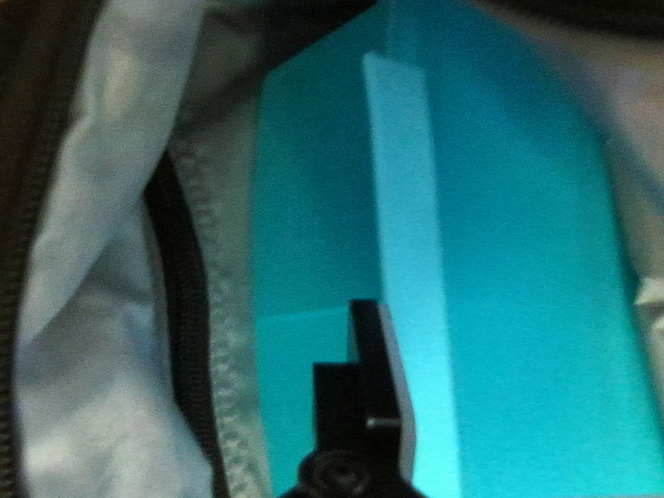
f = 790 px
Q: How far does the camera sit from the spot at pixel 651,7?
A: around 14.6 cm
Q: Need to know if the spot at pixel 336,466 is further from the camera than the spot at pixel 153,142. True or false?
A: false
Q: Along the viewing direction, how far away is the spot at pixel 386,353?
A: around 12.5 cm
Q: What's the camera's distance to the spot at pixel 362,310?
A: around 13.8 cm
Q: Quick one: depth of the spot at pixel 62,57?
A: around 13.6 cm
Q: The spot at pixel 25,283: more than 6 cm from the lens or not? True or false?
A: true
